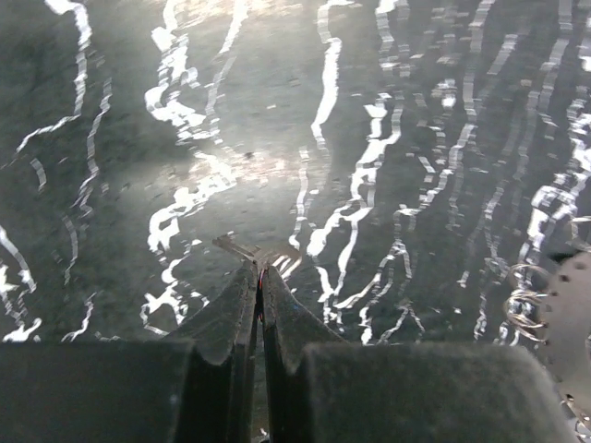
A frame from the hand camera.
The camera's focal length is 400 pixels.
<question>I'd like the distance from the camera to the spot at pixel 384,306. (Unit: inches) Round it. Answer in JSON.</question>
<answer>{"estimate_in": 13}</answer>
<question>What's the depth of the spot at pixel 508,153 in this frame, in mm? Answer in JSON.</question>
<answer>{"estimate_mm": 321}</answer>
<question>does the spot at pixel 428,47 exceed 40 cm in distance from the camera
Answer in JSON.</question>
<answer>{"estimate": false}</answer>
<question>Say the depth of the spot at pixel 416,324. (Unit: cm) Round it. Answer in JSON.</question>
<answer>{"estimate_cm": 36}</answer>
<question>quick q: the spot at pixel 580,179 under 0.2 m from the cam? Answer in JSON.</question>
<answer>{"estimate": false}</answer>
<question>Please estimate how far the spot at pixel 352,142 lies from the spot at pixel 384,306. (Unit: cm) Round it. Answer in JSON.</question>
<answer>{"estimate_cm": 15}</answer>
